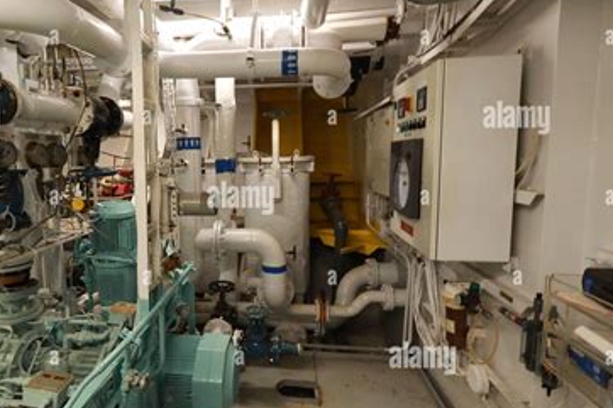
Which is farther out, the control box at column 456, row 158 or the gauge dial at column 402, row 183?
gauge dial
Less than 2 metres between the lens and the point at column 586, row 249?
yes
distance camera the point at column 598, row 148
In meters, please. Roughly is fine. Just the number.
1.4
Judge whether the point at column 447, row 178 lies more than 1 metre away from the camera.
yes
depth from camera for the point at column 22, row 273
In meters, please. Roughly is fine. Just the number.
1.8
